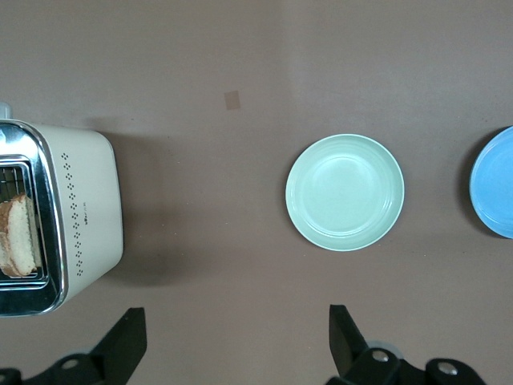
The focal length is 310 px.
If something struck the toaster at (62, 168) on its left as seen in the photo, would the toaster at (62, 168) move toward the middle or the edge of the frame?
The middle
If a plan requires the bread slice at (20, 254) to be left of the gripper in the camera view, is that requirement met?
Yes
